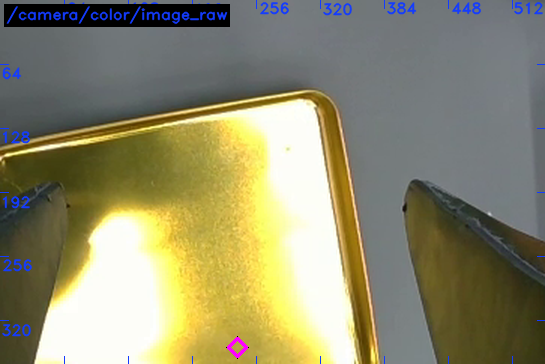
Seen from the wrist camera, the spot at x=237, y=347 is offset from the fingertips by 3mm to the right.
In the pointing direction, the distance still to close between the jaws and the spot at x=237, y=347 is 22mm.
